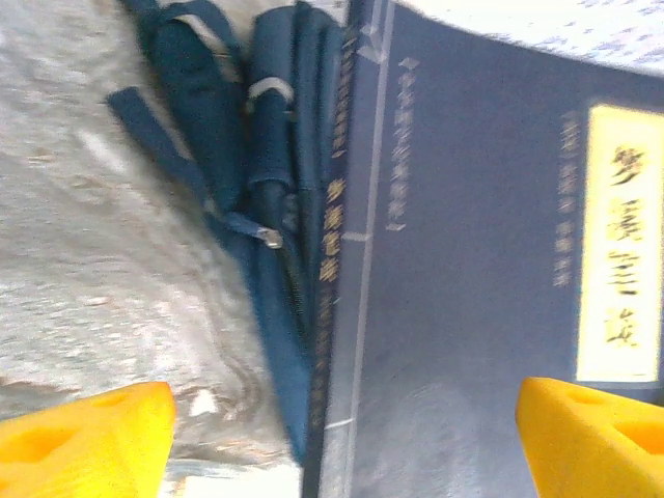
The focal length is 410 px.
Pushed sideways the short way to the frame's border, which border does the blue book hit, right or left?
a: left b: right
b: right
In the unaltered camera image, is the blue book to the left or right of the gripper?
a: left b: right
b: right
